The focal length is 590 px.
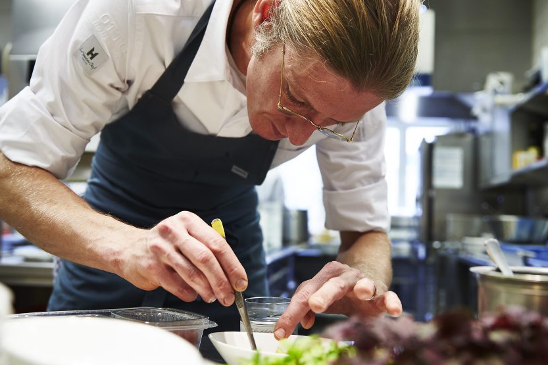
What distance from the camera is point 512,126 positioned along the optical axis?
16.0 ft

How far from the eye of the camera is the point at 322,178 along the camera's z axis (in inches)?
67.5

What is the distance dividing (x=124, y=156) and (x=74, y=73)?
0.99 ft

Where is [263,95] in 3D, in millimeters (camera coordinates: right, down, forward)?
(-22, -187, 1253)

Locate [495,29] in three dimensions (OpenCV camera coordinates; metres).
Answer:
(2.28, -1.57, 6.01)

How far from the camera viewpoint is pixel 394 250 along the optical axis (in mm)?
5503

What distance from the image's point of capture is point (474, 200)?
6.07 meters

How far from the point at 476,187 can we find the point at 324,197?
188 inches

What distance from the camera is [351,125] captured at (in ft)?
4.86

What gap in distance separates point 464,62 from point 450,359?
237 inches

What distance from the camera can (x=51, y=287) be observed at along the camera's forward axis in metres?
2.89

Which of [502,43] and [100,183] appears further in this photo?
[502,43]

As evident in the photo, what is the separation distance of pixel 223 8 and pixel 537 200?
4803mm

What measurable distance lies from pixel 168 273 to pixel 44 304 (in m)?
2.21

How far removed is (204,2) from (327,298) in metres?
0.78

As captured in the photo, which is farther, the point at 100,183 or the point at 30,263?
the point at 30,263

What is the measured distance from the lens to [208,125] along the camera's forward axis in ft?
4.84

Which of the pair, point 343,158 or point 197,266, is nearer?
point 197,266

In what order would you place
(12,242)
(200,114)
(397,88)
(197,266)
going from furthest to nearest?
(12,242) > (200,114) > (397,88) > (197,266)

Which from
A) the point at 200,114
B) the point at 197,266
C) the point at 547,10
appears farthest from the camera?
the point at 547,10

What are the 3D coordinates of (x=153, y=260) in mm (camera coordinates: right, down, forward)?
(-211, 136, 1041)

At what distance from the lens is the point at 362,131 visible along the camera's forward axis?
1606mm

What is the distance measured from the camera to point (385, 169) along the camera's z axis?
1.69 m
